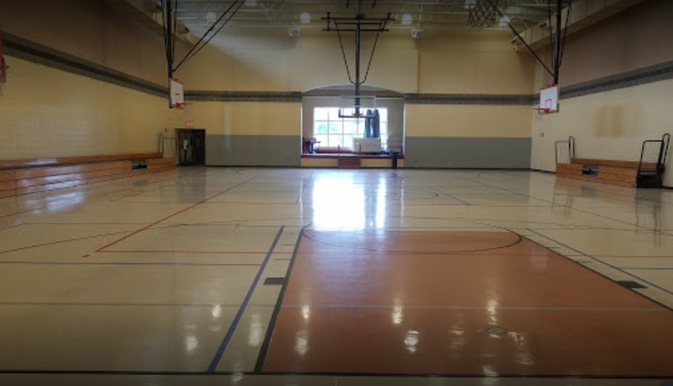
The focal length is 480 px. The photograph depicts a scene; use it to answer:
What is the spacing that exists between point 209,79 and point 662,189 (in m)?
18.0

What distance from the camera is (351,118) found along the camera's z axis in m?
27.5

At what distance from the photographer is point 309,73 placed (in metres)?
21.9

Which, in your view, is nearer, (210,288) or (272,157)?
(210,288)

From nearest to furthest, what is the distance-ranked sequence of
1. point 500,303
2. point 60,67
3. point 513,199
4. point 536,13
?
point 500,303
point 513,199
point 60,67
point 536,13

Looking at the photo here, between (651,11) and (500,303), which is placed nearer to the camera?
(500,303)

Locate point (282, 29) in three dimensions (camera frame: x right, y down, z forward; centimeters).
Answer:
(-244, -739, 2158)

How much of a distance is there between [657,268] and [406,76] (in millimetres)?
18437

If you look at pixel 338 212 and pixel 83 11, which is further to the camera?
pixel 83 11

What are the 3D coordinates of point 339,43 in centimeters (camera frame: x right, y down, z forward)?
(14, -678, 2164)

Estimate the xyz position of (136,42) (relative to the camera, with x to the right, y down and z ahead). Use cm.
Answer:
(-734, -553, 1759)

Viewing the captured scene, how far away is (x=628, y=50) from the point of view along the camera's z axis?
50.3ft

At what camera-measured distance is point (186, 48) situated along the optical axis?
21.8 metres

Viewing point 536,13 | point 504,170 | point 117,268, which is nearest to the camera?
point 117,268

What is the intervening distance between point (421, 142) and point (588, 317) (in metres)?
19.8

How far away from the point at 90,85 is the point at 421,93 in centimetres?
1389

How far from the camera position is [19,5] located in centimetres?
1086

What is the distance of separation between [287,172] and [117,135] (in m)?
6.43

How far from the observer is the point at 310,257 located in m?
4.75

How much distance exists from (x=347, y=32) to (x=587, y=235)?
1739 centimetres

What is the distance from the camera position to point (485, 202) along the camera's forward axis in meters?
9.58

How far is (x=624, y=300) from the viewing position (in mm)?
3465

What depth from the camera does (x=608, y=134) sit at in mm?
16484
